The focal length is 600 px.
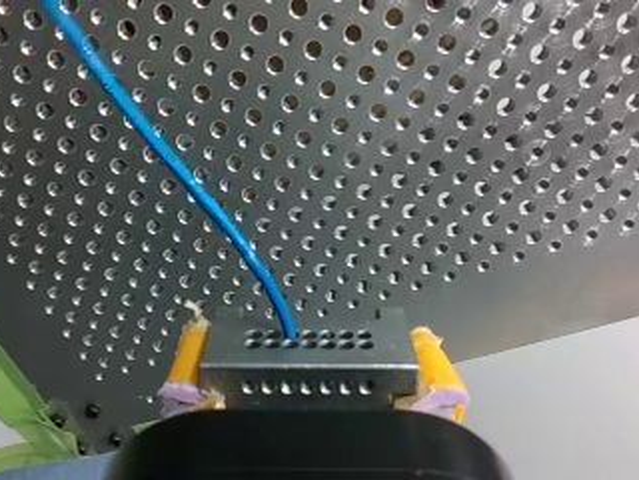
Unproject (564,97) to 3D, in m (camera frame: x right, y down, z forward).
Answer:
(0.121, -0.070, 0.304)

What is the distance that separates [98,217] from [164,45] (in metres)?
0.11

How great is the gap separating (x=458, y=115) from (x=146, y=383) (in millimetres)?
265

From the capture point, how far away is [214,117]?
31.0 centimetres

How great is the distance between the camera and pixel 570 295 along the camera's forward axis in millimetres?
365

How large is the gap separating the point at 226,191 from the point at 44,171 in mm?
99

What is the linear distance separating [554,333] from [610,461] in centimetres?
13.8

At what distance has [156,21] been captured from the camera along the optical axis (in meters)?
0.29

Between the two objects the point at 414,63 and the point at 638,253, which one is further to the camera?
the point at 638,253

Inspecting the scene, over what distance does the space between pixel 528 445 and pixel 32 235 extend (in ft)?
1.18

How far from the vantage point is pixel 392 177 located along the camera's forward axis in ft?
1.07

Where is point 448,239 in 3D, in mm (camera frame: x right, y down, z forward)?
(73, 0, 346)

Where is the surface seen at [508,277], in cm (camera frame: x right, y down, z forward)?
(11.1, 2.2, 35.9)

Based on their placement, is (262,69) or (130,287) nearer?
(262,69)

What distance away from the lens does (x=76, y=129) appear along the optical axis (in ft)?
1.03

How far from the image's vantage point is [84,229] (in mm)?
344

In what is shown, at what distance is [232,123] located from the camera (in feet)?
1.02

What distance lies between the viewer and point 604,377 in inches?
15.68

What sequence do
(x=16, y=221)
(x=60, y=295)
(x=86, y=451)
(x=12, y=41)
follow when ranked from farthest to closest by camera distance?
(x=86, y=451) > (x=60, y=295) > (x=16, y=221) > (x=12, y=41)

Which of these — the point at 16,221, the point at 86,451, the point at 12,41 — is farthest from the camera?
the point at 86,451

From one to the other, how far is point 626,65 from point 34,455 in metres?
0.47

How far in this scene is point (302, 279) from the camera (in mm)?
360

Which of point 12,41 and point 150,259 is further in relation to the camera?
point 150,259
